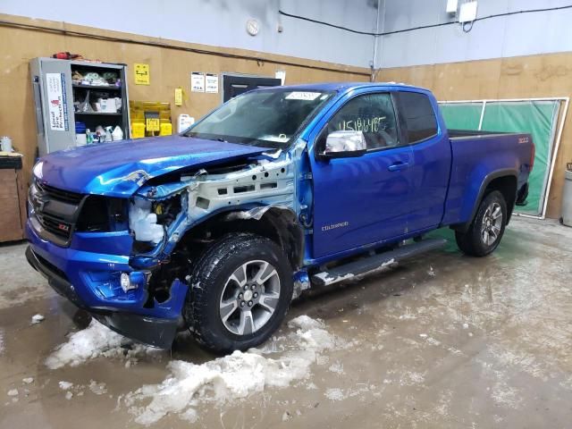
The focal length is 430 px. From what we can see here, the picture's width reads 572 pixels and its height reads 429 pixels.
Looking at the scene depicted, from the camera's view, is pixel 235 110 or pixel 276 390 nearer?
pixel 276 390

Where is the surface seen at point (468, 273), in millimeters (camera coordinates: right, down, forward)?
(1952, 625, 4645)

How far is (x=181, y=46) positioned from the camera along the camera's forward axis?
22.2ft

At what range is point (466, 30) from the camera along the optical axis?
8.28 m

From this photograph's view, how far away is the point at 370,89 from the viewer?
362 cm

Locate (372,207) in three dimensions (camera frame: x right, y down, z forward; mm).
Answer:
(697, -54, 3512)

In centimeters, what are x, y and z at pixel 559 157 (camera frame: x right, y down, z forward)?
(453, -94, 721)

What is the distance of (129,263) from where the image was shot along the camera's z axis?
2.37 meters

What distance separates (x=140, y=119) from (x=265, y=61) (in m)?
2.73

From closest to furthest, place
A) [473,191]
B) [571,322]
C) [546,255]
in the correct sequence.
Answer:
[571,322] < [473,191] < [546,255]

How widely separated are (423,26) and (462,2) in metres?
0.94

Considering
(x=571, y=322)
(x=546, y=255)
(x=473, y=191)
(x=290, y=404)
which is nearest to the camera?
(x=290, y=404)

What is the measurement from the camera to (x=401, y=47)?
9531 millimetres

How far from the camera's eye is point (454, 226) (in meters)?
4.72

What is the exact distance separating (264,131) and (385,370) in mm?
1902

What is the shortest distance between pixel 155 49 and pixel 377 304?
5090mm

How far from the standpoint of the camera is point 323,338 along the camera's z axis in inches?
124

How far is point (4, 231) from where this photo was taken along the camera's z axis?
4.96 metres

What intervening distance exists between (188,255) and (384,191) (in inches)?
67.4

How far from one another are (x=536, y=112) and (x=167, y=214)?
23.3 ft

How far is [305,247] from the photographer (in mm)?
3184

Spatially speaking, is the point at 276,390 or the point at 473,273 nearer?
the point at 276,390

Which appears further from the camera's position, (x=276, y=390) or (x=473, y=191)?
(x=473, y=191)
